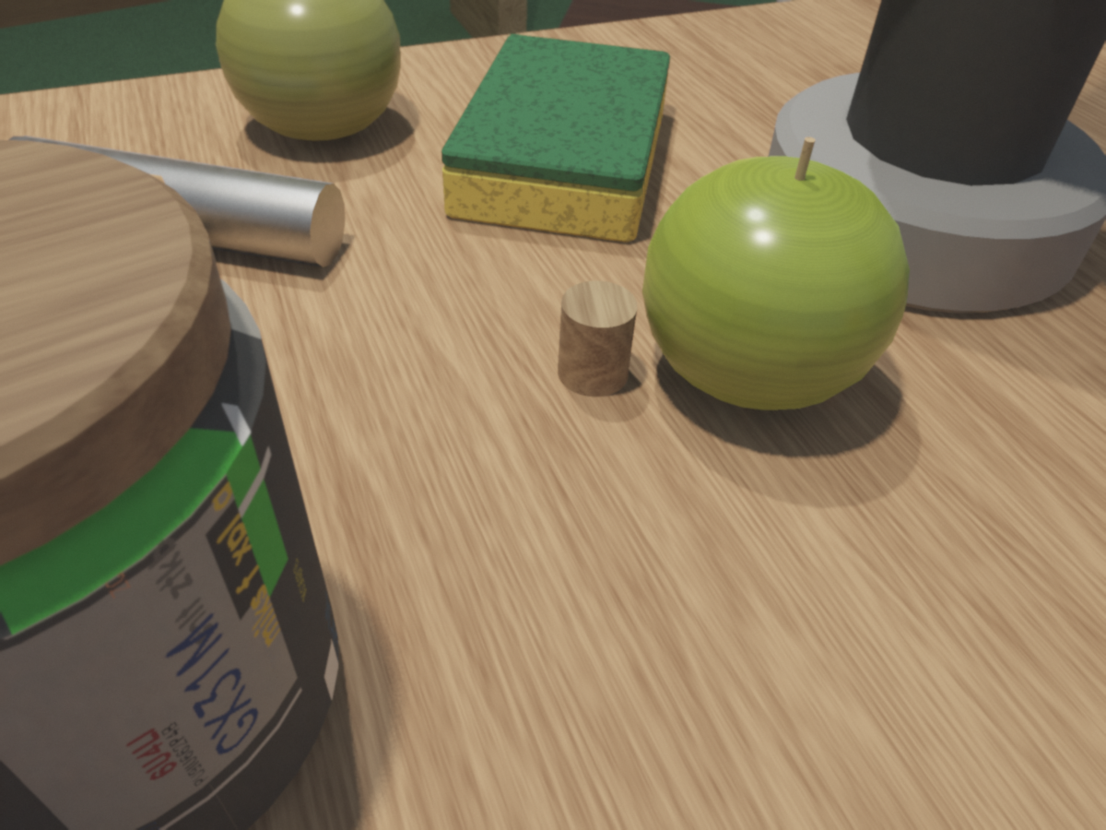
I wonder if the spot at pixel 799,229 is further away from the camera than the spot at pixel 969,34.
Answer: no
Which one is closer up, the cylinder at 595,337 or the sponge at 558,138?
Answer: cylinder
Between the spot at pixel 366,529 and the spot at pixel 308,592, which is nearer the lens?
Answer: spot at pixel 308,592
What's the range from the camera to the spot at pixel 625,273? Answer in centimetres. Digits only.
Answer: 28.7
